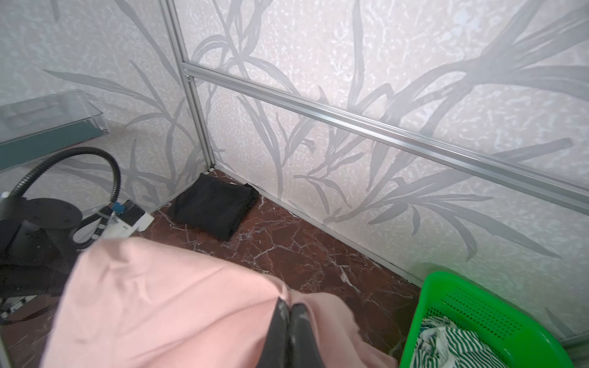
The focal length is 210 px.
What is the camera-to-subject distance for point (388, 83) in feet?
1.338

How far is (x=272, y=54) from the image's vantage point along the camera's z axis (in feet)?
1.704

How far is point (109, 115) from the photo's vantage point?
0.618 meters

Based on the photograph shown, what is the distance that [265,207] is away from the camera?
2.589 ft

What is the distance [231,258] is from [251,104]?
0.458 metres

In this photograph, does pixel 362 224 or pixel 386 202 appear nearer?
pixel 386 202

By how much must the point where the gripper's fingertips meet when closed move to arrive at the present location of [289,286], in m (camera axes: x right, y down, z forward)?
(0.007, 0.220, 0.496)

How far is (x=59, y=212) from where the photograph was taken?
0.275 m

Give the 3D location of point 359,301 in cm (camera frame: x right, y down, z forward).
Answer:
(19.7, 29.8, 56.4)

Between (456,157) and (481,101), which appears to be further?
(456,157)

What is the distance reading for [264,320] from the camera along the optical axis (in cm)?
11.7

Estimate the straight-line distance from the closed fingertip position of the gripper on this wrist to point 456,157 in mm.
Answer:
449

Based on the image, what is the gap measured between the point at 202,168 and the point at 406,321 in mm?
928

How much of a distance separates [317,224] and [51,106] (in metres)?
0.793

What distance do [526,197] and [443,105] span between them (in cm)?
21.9

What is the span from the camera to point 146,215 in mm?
366

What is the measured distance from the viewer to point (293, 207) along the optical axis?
0.792 meters

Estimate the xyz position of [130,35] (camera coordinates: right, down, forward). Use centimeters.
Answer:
(-44.5, -39.9, 58.7)

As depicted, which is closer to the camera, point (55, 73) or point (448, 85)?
point (448, 85)

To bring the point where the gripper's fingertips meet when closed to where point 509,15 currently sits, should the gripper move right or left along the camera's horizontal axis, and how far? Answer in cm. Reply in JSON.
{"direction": "right", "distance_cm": 30.4}

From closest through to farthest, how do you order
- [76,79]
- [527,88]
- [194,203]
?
1. [527,88]
2. [76,79]
3. [194,203]

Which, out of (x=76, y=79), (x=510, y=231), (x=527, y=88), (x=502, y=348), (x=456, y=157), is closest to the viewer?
(x=527, y=88)

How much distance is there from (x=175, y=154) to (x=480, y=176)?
3.071 feet

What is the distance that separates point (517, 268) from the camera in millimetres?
452

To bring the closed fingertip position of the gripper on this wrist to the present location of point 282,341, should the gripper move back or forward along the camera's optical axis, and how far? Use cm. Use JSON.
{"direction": "back", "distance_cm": 2.8}

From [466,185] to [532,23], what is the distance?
0.840 ft

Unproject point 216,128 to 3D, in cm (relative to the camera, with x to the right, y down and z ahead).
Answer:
(-29.0, -21.4, 84.2)
